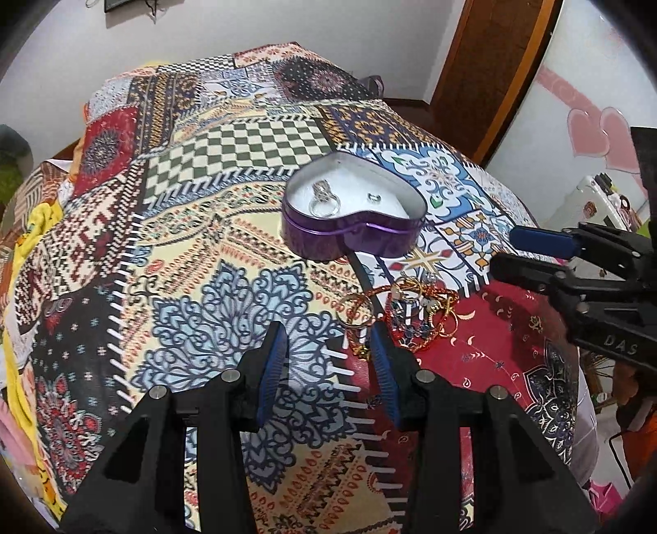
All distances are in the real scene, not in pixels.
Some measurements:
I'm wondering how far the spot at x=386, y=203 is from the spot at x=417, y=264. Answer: around 5.3 cm
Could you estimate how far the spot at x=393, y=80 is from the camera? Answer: around 156.4 cm
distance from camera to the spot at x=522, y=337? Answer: around 12.3 cm
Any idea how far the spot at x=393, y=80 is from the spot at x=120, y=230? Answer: around 211.1 cm
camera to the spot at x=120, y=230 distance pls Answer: around 17.1 cm
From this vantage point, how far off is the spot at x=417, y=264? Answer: around 17.5 cm
